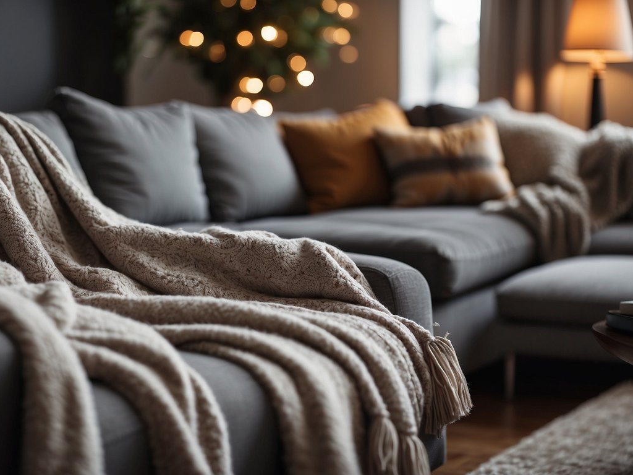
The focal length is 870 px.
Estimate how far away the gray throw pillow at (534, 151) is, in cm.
337.3
